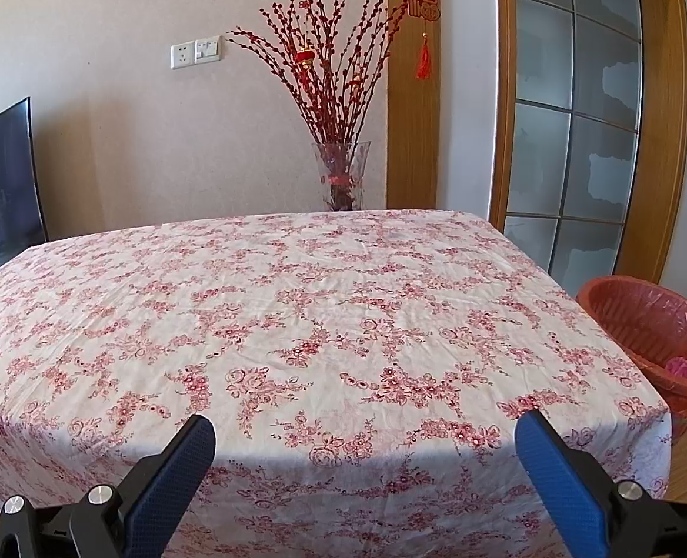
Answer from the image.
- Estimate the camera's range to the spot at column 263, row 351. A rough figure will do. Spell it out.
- Three hundred nineteen millimetres.
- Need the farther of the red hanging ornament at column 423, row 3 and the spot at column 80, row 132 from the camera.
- The spot at column 80, row 132.
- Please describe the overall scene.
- The view is of an indoor room in which a large surface covered by a pink and white floral cloth fills most of the foreground. Behind it are decorative red branches, a pale wall and a wood-framed door with glass panes. Two blue and black gripper fingers extend into view from the lower corners.
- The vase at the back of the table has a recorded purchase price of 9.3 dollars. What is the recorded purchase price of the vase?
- 9.3 dollars
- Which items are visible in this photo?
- The photo shows a table with a floral cloth, a vase of red-berried branches, a dark screen, wall sockets, a hanging ornament, a glass-paned door, a reddish basket and two gripper fingers.
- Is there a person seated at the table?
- No, no person is visible at the table.
